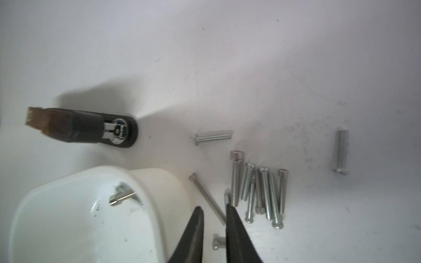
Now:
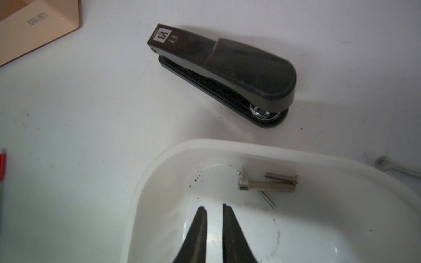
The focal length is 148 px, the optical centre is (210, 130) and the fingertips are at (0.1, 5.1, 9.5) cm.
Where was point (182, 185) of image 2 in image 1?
[86, 219]
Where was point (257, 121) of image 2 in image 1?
[118, 145]
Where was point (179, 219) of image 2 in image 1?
[92, 245]
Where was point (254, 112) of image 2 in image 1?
[113, 141]
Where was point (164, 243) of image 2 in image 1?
out of view
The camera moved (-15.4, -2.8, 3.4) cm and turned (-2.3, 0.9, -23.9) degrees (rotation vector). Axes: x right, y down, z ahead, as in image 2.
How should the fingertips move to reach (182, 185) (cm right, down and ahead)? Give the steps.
Match in image 1: (86, 219)
Lens distortion: small
With the camera's turn undone = (86, 219) rotated by (2.3, -0.9, 23.9) degrees = (60, 155)
Disparity in x = 60 − 182 = -122 px
Pixels from centre = 60 − 210 = -150 px
Depth = (focal length × move right − pixels from centre × move ahead) ÷ disparity = (148 × (-15.4) − (-150) × 3.4) ÷ (-122) = (-2279.2 − (-510)) ÷ (-122) = -1769.2 ÷ (-122) = 14.5 cm
Right of the camera ≈ -2.7 cm
Down from the camera ≈ 5.0 cm
Offset = (right, down, depth) − fingertips = (-2.7, 5.0, 14.5) − (0.1, 5.1, 9.5) = (-2.8, -0.1, 5.0) cm
Would closing now pinch that exact spot? no
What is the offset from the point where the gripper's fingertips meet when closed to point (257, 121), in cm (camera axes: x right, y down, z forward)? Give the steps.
Match in image 1: (118, 145)
Lens distortion: small
With the camera's turn undone = (118, 145) rotated by (2.3, -0.9, 23.9) degrees = (118, 100)
Disparity in x = 118 − 257 = -139 px
Pixels from centre = 118 − 210 = -92 px
Depth = (focal length × move right − pixels from centre × move ahead) ÷ disparity = (148 × (-15.4) − (-92) × 3.4) ÷ (-139) = (-2279.2 − (-312.8)) ÷ (-139) = -1966.4 ÷ (-139) = 14.1 cm
Right of the camera = (x − centre x) × depth ÷ focal length = (257 − 210) × 14.1 ÷ 148 = 4.5 cm
Down from the camera = (y − centre y) × depth ÷ focal length = (121 − 130) × 14.1 ÷ 148 = -0.9 cm
Offset = (right, down, depth) − fingertips = (4.5, -0.9, 14.1) − (0.1, 5.1, 9.5) = (4.4, -6.0, 4.6) cm
Would closing now pinch that exact spot? no
